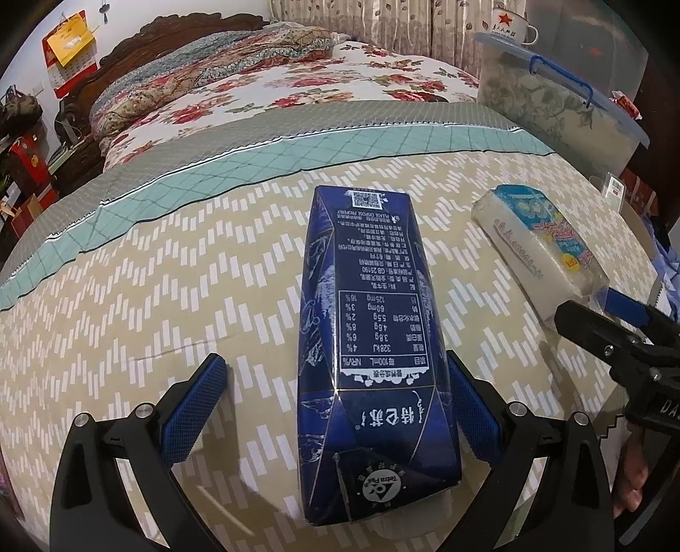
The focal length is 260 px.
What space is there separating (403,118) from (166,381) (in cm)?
38.9

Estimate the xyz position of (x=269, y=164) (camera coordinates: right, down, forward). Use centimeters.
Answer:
(-5.9, -11.3, 21.8)

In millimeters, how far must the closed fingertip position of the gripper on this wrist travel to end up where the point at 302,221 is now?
89

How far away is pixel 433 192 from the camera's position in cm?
19.1

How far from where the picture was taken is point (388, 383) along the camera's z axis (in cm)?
6.4

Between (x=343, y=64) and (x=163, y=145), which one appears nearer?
(x=163, y=145)

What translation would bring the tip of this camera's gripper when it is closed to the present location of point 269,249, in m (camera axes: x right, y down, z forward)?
(-0.039, -0.057, 0.025)

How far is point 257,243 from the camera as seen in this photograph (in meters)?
0.158

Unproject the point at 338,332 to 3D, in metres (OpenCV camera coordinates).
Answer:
(0.001, 0.013, 0.071)

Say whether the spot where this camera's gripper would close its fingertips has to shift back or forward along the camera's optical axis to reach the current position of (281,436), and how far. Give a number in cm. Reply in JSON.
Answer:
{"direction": "back", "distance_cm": 3.3}

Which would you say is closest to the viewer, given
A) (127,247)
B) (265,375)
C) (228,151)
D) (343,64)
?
(265,375)

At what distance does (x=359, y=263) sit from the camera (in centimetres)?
8.3

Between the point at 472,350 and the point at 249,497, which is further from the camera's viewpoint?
the point at 472,350

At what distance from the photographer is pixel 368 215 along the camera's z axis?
96mm

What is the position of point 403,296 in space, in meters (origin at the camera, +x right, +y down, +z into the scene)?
(0.021, 0.003, 0.078)

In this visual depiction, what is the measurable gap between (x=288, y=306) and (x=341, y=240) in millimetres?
58

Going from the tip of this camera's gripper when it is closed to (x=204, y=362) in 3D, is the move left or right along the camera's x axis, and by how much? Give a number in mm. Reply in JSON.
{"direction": "left", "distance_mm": 54}

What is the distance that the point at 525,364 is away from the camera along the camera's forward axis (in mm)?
112

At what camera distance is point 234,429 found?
0.322 ft

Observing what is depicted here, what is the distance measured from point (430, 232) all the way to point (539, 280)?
0.260 ft

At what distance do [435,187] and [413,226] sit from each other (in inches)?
4.99

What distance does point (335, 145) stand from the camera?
0.780 ft

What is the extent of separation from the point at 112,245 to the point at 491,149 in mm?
432

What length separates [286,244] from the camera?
0.158 meters

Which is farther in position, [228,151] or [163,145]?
[163,145]

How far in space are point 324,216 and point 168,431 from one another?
9.1 centimetres

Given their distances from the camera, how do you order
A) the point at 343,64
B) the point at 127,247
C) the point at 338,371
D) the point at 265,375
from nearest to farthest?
1. the point at 338,371
2. the point at 265,375
3. the point at 127,247
4. the point at 343,64
